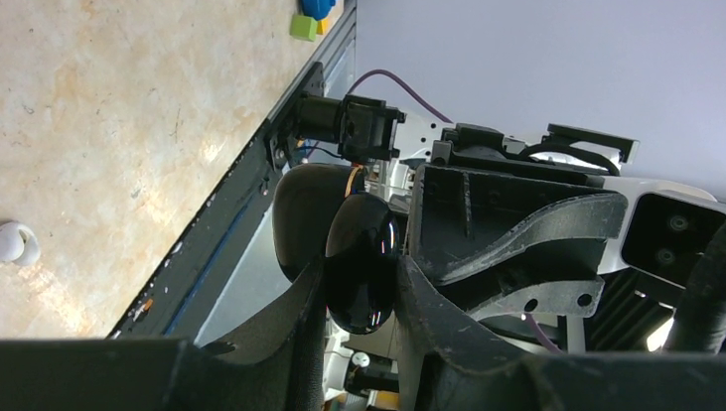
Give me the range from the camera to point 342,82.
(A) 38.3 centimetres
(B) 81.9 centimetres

B

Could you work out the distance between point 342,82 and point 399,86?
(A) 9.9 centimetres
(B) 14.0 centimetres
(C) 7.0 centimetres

B

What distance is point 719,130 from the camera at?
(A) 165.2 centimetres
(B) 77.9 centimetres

B

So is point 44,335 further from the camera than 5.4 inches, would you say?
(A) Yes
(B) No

A

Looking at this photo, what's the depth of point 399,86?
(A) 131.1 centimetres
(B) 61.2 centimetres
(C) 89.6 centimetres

C

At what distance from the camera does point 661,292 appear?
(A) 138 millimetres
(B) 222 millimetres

B

